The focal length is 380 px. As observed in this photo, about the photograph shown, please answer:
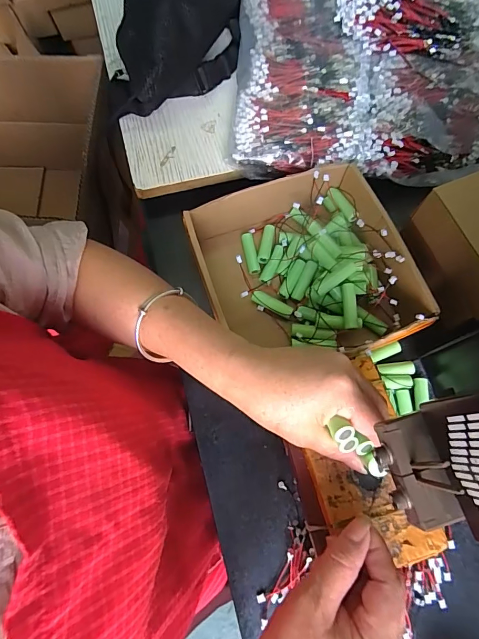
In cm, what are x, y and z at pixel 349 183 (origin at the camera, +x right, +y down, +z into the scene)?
(12.5, -15.3, 42.3)

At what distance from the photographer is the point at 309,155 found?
428mm

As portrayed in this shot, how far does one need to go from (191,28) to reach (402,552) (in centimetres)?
54.0

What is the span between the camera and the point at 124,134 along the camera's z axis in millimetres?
472

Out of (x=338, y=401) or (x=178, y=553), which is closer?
(x=338, y=401)

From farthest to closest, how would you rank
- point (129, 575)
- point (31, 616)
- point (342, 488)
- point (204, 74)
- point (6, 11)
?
point (6, 11) → point (204, 74) → point (342, 488) → point (129, 575) → point (31, 616)

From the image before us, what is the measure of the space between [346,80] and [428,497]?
42.9cm

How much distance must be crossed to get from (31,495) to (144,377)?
0.19 metres

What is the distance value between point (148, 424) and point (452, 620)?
1.105ft

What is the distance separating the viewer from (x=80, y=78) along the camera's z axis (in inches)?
23.34

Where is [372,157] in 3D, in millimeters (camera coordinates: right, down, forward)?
(154, -188, 432)

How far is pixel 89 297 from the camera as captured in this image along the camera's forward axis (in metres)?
0.31

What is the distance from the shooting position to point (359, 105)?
16.81 inches

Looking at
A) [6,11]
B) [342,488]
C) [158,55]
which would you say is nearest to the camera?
[342,488]

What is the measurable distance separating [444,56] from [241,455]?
505 millimetres

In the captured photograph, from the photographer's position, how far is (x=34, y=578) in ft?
0.62

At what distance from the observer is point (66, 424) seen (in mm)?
224

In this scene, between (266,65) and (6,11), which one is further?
(6,11)

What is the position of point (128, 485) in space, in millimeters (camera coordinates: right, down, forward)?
(-71, 106, 252)

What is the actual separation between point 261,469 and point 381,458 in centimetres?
20.0

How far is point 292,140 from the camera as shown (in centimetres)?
42.4

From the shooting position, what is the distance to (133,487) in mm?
255

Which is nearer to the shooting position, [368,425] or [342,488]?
[368,425]
